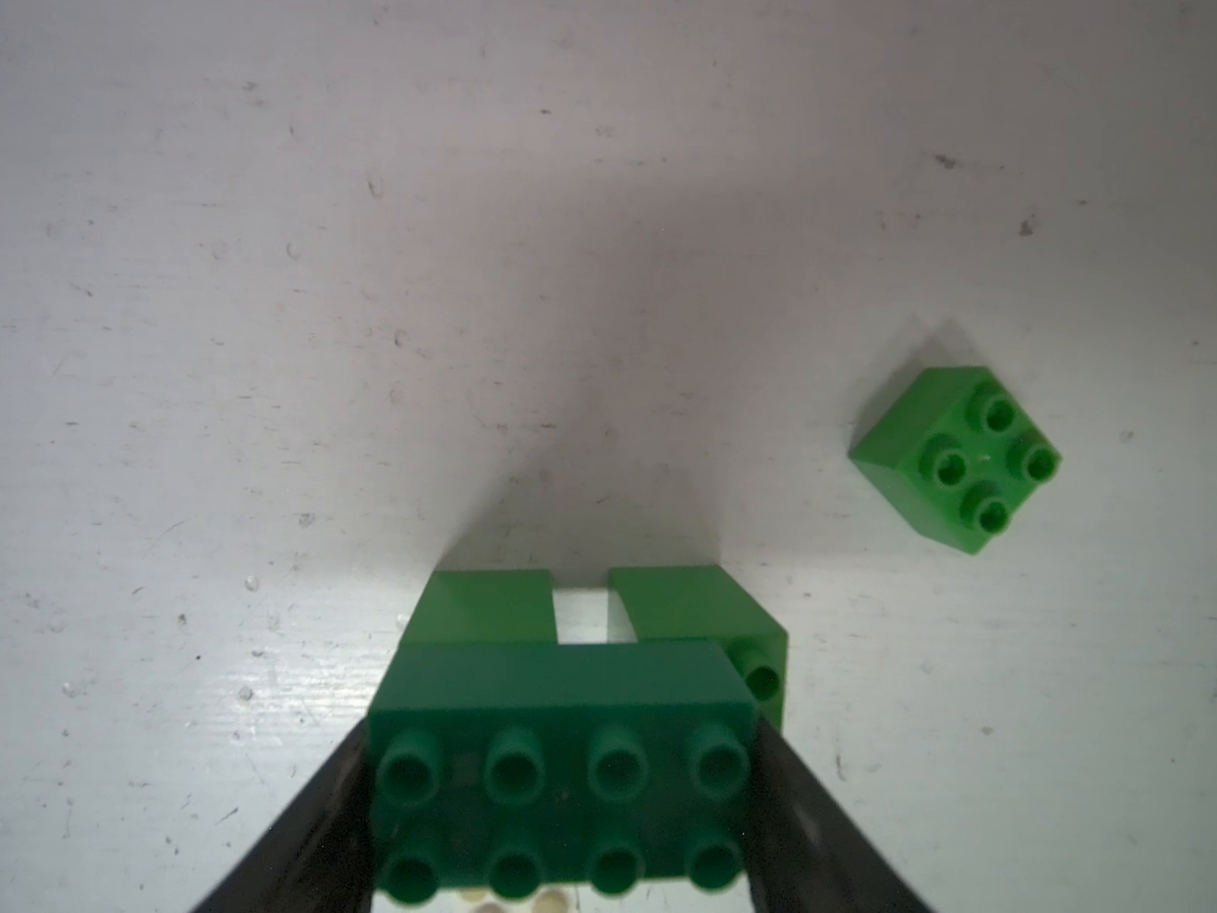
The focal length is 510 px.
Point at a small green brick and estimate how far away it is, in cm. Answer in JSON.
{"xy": [676, 603], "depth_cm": 12.1}
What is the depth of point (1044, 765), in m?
0.160
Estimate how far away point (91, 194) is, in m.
0.119
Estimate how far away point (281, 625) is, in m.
0.135
